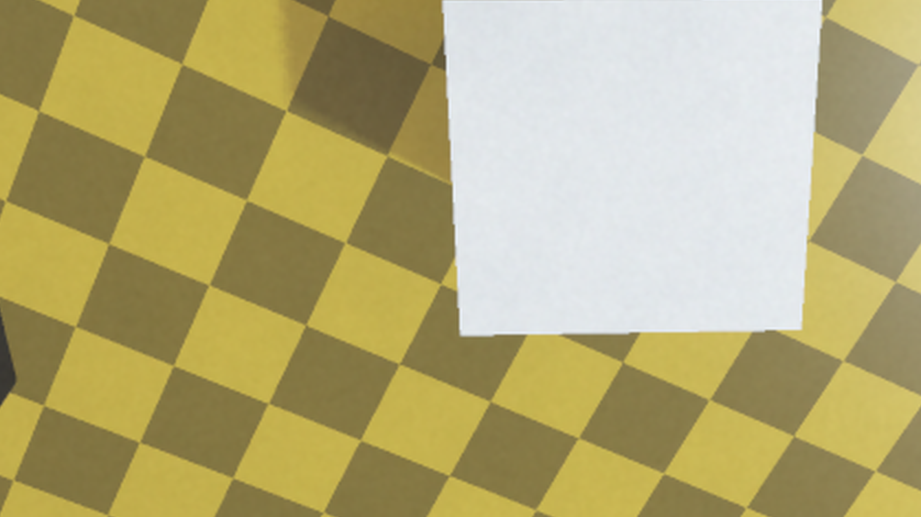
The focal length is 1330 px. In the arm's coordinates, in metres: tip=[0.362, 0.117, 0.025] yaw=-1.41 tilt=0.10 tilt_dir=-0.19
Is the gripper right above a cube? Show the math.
Cube: at (629, 126)
Spot straight below the gripper: (592, 127)
Offset right in the image ~ 0.004 m
Offset up in the image ~ 0.000 m
Image right, in the arm's axes = (cos(yaw), sin(yaw)) = (cos(-1.41), sin(-1.41)) = (0.160, -0.987)
Image up, in the arm's axes = (-sin(yaw), cos(yaw)) = (0.987, 0.160)
Move = offset right * image right + offset up * image up = 0.004 * (0.160, -0.987) + 0.000 * (0.987, 0.160) = (0.001, -0.004) m
New position = tip + move = (0.362, 0.117) + (0.001, -0.004) = (0.363, 0.113) m
Length of the move = sqrt(0.001**2 + (-0.004)**2) = 0.004 m
Lined up (within 0.02 m)? 0.004 < 0.02, so yes
